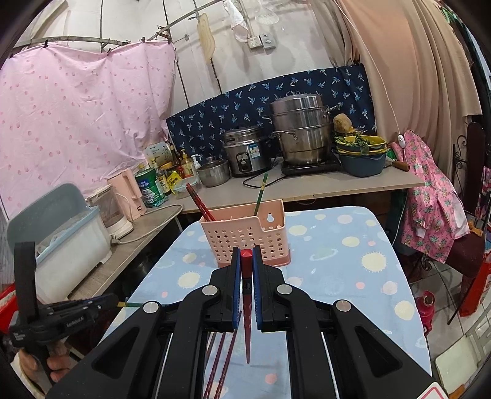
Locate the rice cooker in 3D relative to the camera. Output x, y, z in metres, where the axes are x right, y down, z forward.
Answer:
(-0.002, -0.294, 0.952)
